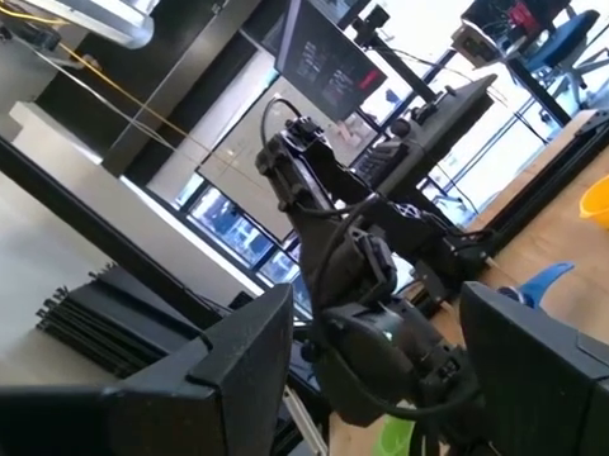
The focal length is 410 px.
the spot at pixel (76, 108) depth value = 349 cm
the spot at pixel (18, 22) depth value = 284 cm
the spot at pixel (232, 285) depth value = 353 cm
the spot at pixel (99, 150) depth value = 354 cm
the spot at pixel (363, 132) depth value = 305 cm
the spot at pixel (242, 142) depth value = 341 cm
